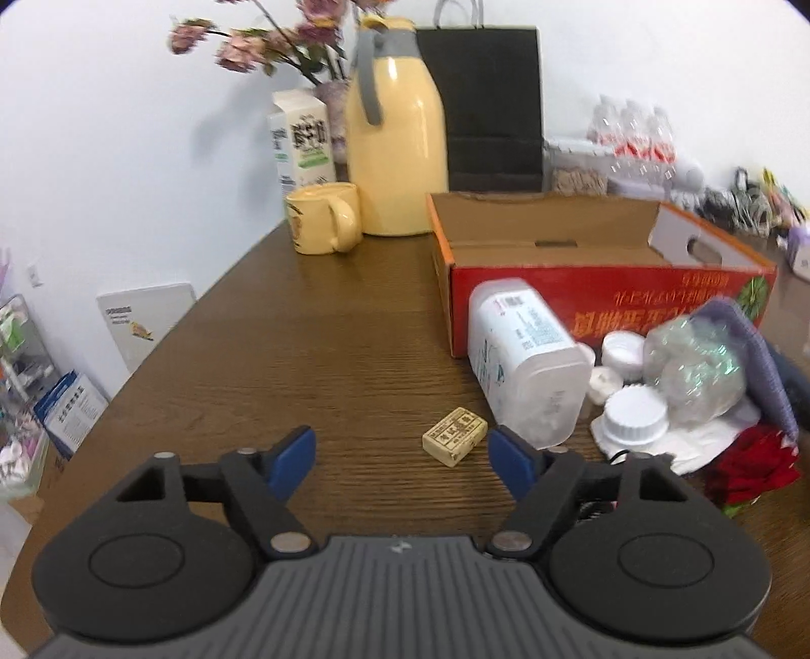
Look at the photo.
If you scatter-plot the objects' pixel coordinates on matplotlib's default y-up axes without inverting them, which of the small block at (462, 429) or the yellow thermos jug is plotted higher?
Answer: the small block
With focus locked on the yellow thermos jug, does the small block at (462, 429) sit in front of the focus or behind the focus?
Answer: in front of the focus
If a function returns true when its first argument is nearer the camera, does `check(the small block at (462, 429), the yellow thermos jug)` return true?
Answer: yes
